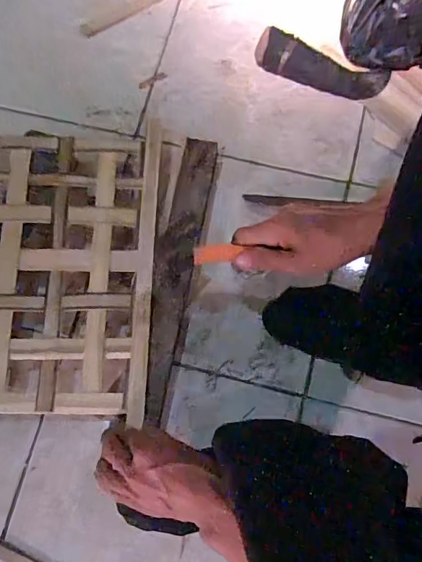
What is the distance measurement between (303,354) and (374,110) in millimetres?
363

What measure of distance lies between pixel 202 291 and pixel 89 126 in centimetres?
28.5

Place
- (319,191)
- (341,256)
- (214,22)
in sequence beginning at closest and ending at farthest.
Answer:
(341,256) < (319,191) < (214,22)

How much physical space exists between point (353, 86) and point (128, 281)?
0.427 meters

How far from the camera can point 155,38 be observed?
71.7 cm

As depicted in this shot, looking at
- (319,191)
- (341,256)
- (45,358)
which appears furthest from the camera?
(319,191)

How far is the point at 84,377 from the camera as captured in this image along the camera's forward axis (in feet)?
1.600

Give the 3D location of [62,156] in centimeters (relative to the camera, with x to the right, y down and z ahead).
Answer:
(-18.4, -14.8, 58.4)

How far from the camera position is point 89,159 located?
0.585 metres

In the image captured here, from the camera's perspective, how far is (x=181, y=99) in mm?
691

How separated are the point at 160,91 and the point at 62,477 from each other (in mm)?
539

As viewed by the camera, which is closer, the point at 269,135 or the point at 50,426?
the point at 50,426

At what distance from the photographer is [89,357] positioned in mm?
496

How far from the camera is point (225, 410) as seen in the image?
0.524 meters

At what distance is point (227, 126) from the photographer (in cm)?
67.3

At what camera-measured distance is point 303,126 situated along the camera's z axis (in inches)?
26.73

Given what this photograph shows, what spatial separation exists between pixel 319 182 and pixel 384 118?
5.29 inches

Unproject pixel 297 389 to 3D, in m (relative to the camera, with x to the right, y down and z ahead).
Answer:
(0.104, 0.134, 0.541)

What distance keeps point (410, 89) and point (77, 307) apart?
1.777 feet

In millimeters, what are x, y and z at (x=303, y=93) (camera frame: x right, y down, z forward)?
(127, -253, 690)

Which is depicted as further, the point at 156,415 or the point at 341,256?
the point at 156,415

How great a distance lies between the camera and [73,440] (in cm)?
49.5

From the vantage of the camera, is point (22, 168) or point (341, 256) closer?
point (341, 256)
